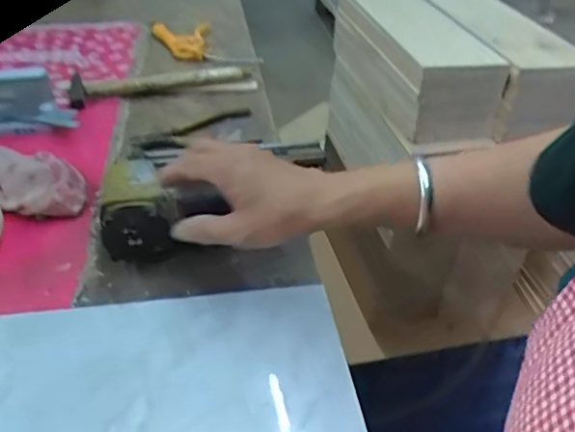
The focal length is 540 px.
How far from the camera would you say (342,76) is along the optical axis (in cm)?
84.7

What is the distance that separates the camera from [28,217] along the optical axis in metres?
0.535

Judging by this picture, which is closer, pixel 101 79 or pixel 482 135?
pixel 482 135

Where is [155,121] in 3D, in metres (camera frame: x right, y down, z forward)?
(-0.168, -0.120, 0.687)

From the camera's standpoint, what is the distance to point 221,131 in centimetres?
68.6

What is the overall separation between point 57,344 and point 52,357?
0.036 ft

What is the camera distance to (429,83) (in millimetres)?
555

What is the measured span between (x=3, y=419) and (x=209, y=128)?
421mm

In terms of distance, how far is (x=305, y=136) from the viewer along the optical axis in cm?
145.1

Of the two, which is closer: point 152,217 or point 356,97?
point 152,217

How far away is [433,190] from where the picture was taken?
381mm

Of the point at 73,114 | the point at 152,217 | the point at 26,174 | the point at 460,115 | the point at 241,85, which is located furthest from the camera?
the point at 241,85

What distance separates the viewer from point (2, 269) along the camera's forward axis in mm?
485

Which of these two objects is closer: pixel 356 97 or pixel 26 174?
pixel 26 174

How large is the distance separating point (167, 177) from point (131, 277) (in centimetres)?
10.2

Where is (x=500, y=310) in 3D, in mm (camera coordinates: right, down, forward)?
(303, 135, 768)

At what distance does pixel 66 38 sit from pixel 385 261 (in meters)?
0.624

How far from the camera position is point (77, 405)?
0.366 meters

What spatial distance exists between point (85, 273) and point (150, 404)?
159 mm

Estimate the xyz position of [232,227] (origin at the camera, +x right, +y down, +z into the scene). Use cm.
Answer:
(-4.1, 0.8, 40.2)

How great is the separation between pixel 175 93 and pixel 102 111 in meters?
0.112

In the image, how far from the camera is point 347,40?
2.616 feet

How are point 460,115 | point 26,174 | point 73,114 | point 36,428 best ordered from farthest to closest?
point 73,114 > point 460,115 > point 26,174 > point 36,428
